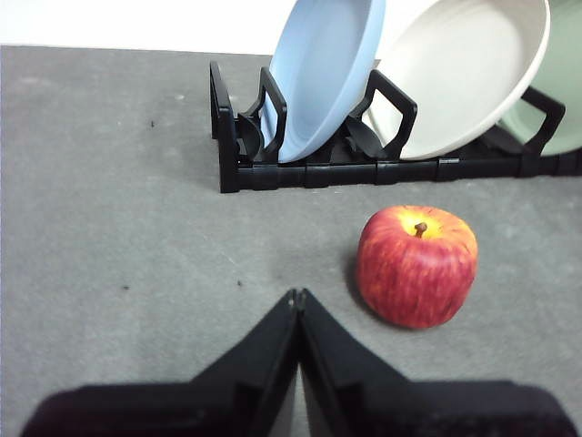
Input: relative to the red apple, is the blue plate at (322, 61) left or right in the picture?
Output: left
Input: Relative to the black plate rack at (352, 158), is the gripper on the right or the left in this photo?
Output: left
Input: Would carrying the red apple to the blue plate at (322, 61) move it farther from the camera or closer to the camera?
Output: farther
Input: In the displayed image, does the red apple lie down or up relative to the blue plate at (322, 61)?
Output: down
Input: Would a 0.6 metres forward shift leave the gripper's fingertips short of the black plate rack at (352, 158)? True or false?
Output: false
